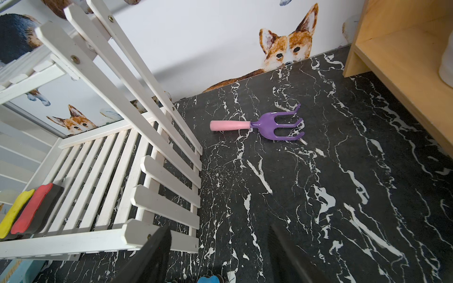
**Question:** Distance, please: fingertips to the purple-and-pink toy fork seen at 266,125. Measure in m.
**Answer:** Something like 0.294 m.

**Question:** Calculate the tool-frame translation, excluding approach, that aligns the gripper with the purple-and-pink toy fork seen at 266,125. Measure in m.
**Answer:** Shift 0.103 m right and 0.037 m down.

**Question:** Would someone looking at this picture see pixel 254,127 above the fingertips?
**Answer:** Yes.

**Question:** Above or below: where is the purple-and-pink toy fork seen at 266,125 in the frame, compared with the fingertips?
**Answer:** In the frame, the purple-and-pink toy fork seen at 266,125 is above the fingertips.

